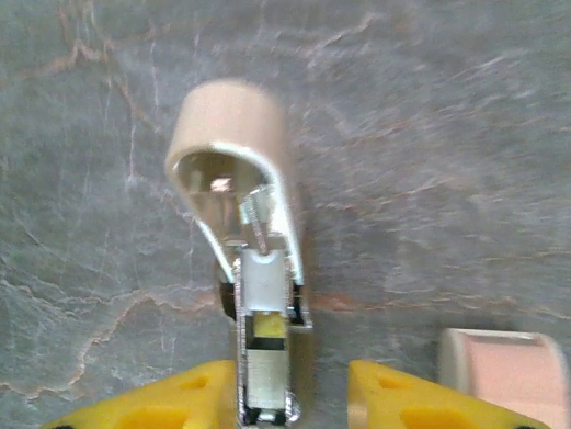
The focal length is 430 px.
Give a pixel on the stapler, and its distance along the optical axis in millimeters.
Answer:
(231,135), 76 millimeters

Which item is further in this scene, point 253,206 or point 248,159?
point 253,206

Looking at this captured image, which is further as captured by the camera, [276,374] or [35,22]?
[35,22]

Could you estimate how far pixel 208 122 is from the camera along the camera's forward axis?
0.077 m

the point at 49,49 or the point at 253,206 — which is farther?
the point at 49,49

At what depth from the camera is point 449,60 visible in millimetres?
141

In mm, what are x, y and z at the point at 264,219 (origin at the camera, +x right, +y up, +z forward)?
(-5, -1, 109)

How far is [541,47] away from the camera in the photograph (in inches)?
5.38

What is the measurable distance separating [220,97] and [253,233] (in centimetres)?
4.5

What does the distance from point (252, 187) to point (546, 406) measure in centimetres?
8.8

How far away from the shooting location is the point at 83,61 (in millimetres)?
159

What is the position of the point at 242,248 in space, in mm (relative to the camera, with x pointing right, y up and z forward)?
(-12, -10, 123)

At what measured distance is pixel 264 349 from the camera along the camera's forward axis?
4.99 inches

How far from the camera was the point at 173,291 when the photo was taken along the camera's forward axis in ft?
0.491

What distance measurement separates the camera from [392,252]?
14.0 centimetres

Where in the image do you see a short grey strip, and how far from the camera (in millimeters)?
[266, 364], 127 millimeters

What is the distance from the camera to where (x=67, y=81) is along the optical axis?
0.160m

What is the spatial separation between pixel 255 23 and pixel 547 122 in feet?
0.336
